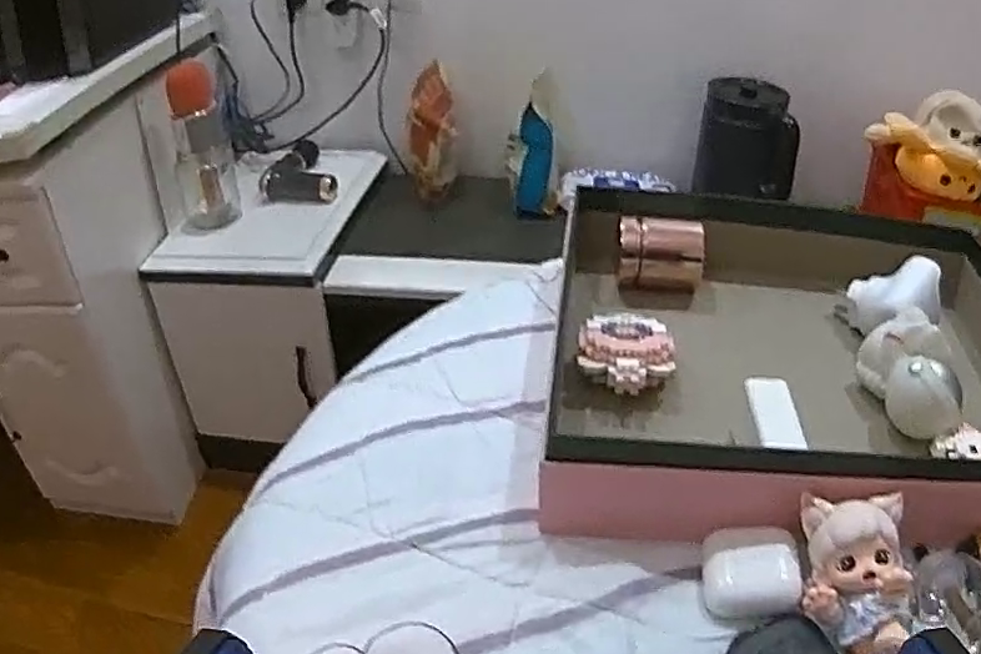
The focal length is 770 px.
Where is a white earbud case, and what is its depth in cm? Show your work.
Position in the image: (750, 574)
Opposite edges: (700, 577), (801, 577)
Apparent size = 801 - 700 = 101 px
Actual size ≈ 4.3 cm
Depth = focal length × actual size / apparent size = 770 × 4.3 / 101 = 32.8 cm
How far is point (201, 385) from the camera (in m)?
1.176
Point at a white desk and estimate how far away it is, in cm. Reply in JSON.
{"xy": [1, 144], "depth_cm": 71.3}
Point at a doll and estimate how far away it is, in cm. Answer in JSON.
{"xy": [856, 593], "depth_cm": 29.8}
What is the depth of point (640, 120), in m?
1.219
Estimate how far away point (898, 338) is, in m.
0.392
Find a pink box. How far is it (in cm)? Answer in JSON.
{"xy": [663, 496], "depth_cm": 32.6}
